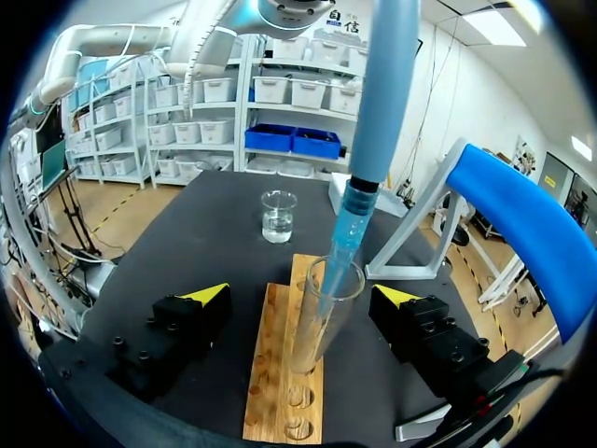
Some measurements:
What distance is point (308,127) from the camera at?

about 2.06 m

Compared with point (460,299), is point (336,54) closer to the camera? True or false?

false

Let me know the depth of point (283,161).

about 2.10 m

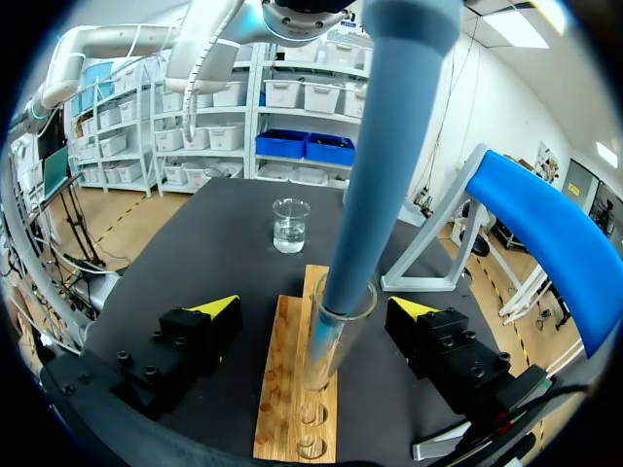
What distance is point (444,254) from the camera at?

about 0.43 m

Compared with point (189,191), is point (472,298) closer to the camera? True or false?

true

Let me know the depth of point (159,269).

about 0.28 m

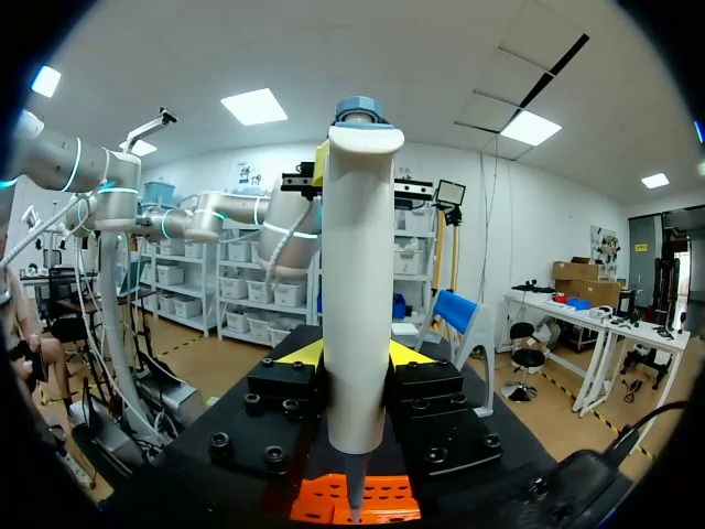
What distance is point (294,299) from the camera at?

about 2.28 m

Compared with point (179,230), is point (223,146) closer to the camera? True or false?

false

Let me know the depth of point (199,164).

about 2.93 m

